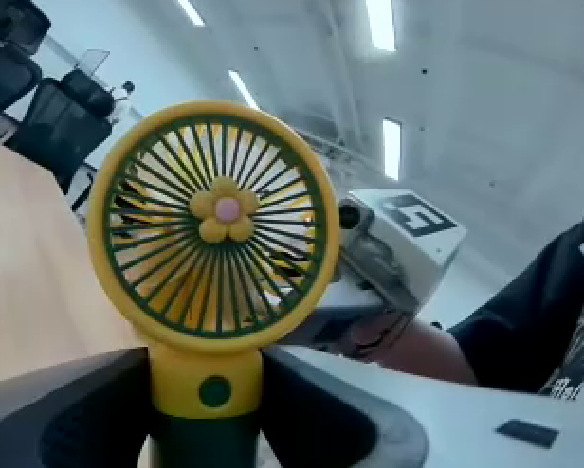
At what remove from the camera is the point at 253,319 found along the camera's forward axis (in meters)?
0.10

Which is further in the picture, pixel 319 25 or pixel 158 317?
pixel 319 25

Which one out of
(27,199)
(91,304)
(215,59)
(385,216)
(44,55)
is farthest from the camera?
(215,59)

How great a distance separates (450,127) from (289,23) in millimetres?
2476

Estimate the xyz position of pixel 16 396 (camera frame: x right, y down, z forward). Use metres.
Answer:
(-0.067, 0.046, 0.047)

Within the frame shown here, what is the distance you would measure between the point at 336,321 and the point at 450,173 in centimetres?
466.7

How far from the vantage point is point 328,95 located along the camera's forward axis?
14.080ft

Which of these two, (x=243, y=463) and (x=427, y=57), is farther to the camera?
(x=427, y=57)

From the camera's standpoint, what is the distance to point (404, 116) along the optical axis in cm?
388.6

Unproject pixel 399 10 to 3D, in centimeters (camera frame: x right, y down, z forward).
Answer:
(120.8, -215.5, 247.9)

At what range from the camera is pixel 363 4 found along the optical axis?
259.0 centimetres

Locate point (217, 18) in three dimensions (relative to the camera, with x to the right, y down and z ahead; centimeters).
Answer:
(-99.4, -348.2, 380.6)

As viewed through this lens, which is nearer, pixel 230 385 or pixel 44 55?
pixel 230 385

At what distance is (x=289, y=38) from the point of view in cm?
369.5

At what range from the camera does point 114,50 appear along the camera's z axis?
3.26 m

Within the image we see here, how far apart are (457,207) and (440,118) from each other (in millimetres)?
1558

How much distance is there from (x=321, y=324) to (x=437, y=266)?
0.282ft

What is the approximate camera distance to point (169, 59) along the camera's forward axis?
4077 millimetres

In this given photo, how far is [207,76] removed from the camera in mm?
4841

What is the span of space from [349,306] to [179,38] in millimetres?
5447

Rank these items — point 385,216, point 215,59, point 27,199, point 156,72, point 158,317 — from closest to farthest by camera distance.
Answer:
1. point 158,317
2. point 385,216
3. point 27,199
4. point 156,72
5. point 215,59

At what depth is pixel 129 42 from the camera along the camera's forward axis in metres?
3.39

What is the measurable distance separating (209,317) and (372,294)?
12.0 centimetres
